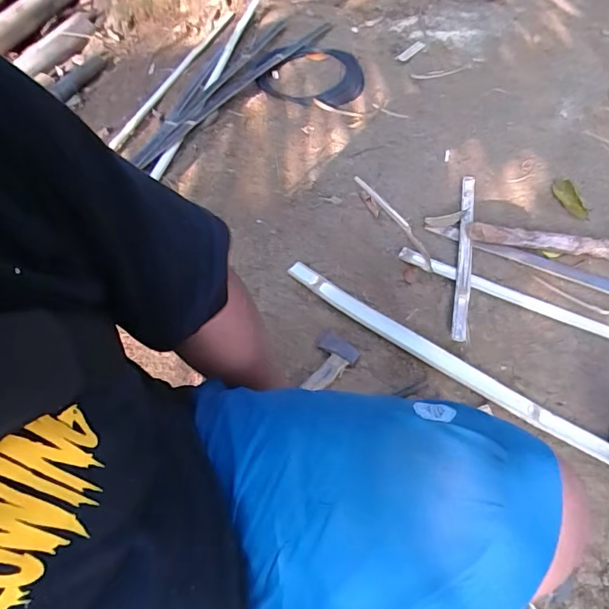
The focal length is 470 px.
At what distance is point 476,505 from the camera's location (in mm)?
284

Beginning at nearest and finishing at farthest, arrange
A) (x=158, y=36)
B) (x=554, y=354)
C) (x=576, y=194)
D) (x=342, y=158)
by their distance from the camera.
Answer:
(x=554, y=354) < (x=576, y=194) < (x=342, y=158) < (x=158, y=36)

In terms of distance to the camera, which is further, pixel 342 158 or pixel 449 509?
pixel 342 158

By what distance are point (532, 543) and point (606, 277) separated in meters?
0.90

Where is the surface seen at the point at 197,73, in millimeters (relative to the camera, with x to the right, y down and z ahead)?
(-325, -714, 1480)

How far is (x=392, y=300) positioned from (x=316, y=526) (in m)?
0.71

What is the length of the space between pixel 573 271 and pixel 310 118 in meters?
0.82

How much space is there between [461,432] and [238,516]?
0.560ft

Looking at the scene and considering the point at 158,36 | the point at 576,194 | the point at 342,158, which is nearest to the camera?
the point at 576,194

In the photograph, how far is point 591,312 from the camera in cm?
93.0

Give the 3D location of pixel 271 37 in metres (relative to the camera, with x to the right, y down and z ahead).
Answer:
(-0.107, -0.924, 1.630)

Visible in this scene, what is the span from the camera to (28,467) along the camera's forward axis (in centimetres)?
18.9

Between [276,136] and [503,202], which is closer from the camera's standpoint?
[503,202]

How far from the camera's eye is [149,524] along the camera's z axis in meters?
0.24

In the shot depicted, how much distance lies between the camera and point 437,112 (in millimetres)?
1334

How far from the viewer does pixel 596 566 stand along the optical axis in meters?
0.68

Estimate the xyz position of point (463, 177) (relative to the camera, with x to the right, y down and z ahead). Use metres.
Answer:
(0.410, -0.327, 1.165)

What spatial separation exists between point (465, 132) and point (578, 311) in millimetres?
614

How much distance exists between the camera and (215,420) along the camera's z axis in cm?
38.2

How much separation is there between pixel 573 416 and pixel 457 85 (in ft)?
3.48

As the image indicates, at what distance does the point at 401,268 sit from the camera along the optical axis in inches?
40.42

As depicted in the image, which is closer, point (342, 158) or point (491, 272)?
point (491, 272)

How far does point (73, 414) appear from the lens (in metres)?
0.21
